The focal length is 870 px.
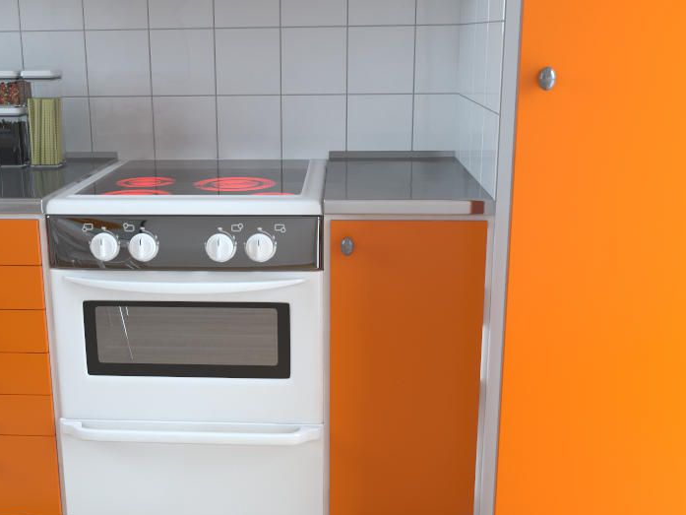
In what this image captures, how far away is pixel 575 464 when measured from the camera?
1733 millimetres

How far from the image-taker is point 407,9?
95.4 inches

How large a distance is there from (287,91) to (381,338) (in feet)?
2.86

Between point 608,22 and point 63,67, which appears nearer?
point 608,22

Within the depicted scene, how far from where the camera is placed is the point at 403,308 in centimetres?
193

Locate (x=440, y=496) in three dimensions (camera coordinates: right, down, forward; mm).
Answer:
(224, 554, 2046)

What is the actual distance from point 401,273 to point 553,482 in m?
0.52

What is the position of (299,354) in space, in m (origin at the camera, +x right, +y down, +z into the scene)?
(-0.10, 0.22, 1.96)

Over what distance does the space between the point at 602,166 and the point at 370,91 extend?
1015mm

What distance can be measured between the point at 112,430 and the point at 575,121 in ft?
3.91

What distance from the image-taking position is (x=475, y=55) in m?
2.14

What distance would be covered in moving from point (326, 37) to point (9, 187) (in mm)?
967

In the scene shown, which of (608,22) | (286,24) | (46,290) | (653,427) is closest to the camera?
(608,22)

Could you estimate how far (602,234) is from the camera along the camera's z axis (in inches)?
63.8

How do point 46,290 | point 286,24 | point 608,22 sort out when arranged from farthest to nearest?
point 286,24, point 46,290, point 608,22

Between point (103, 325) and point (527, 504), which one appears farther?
point (103, 325)

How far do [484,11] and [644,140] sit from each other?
1.97 ft

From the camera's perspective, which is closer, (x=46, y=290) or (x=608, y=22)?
(x=608, y=22)

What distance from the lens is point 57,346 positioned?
196cm

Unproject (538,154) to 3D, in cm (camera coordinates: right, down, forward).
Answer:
(35, -18, 159)

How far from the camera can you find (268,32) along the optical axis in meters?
2.44

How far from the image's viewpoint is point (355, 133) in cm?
251

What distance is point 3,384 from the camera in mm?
1981
